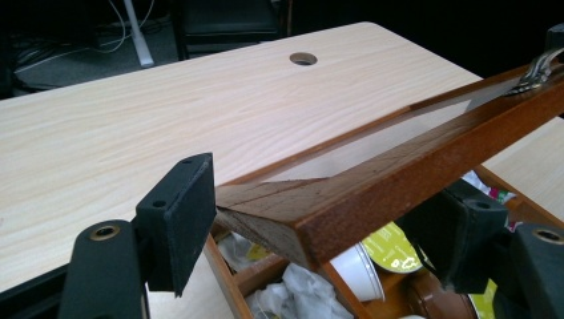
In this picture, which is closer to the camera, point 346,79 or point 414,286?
point 414,286

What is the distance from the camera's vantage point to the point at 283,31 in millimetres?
1260

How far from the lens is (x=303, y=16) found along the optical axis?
67.09 inches

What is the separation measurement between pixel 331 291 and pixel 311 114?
257 millimetres

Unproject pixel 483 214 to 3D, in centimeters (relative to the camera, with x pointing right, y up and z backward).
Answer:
(4.6, -1.3, -6.6)

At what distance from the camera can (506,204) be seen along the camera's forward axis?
0.845 ft

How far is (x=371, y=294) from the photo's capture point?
20.3 cm

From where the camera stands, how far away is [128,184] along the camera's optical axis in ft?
0.983

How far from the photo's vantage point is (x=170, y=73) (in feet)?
1.487

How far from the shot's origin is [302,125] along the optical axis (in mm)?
383

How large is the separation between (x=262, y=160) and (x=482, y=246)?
10.90 inches

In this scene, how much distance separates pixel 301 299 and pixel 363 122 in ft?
0.901

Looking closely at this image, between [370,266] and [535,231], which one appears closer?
[535,231]

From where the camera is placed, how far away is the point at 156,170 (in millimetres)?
314

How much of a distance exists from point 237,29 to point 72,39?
1.016 m

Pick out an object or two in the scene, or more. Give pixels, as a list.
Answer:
- metal latch (531, 71)

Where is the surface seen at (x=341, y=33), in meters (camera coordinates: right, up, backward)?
(0.123, 0.261, -0.598)

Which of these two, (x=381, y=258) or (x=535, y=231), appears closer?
(x=535, y=231)
